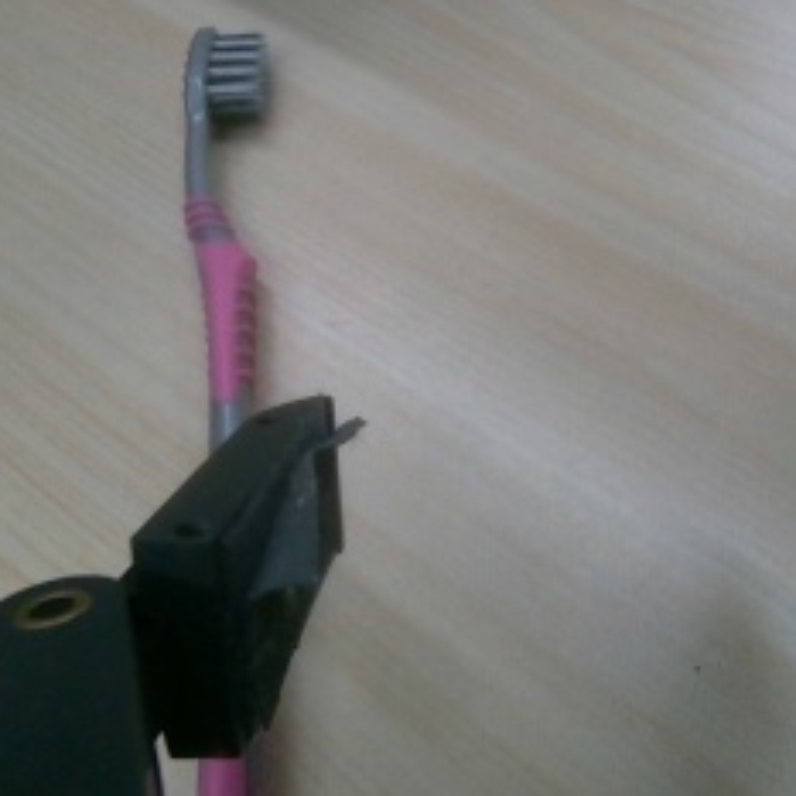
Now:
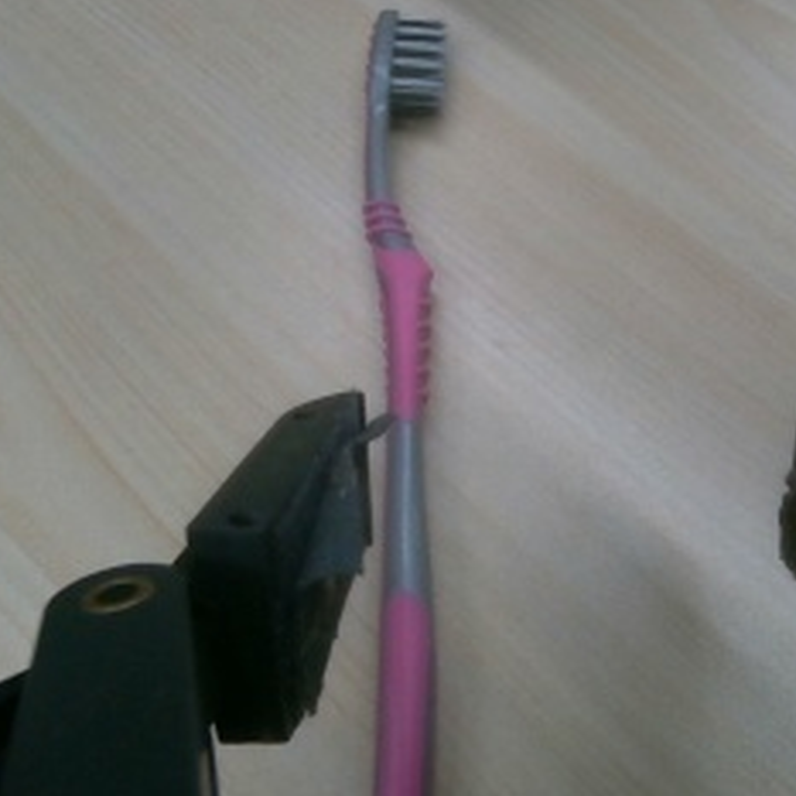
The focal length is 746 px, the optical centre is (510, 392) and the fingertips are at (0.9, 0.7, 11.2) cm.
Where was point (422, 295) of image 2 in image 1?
[242, 282]
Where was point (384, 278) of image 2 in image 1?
[203, 270]
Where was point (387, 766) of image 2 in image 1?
[208, 794]
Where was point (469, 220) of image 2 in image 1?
[298, 212]
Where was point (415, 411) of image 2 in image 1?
[237, 392]
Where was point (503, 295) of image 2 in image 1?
[333, 276]
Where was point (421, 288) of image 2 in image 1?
[243, 276]
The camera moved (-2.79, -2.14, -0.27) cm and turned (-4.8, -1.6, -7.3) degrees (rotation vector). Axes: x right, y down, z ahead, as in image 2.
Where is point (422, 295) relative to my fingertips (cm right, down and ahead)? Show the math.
Match in image 1: (242, 282)
Lens distortion: small
Corrected for the turn = (242, 282) rotated by (4.8, 1.6, 7.3) degrees = (281, 186)
Disparity in x = 281 - 422 = -141 px
Pixels from centre = 281 - 510 = -229 px
Depth = (focal length × move right - pixels from centre × move ahead) / disparity = (746 × (-2.79) - (-229) × (-0.27)) / (-141) = (-2081.34 - 61.83) / (-141) = -2143.17 / (-141) = 15.2 cm
Right of the camera = (x - centre x) × depth / focal length = (422 - 510) × 15.2 / 746 = -1.8 cm
Down from the camera = (y - centre y) × depth / focal length = (295 - 392) × 15.2 / 746 = -2.0 cm
Offset = (right, down, depth) - fingertips = (-1.8, -2.0, 15.2) - (0.9, 0.7, 11.2) = (-2.7, -2.7, 4.0) cm
Between the fingers? no
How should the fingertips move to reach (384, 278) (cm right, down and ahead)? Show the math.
Match in image 1: (203, 270)
Lens distortion: small
Corrected for the turn = (203, 270) rotated by (4.8, 1.6, 7.3) degrees = (243, 169)
Disparity in x = 243 - 384 = -141 px
Pixels from centre = 243 - 510 = -267 px
Depth = (focal length × move right - pixels from centre × move ahead) / disparity = (746 × (-2.79) - (-267) × (-0.27)) / (-141) = (-2081.34 - 72.09) / (-141) = -2153.43 / (-141) = 15.3 cm
Right of the camera = (x - centre x) × depth / focal length = (384 - 510) × 15.3 / 746 = -2.6 cm
Down from the camera = (y - centre y) × depth / focal length = (278 - 392) × 15.3 / 746 = -2.3 cm
Offset = (right, down, depth) - fingertips = (-2.6, -2.3, 15.3) - (0.9, 0.7, 11.2) = (-3.5, -3.0, 4.1) cm
Between the fingers? no
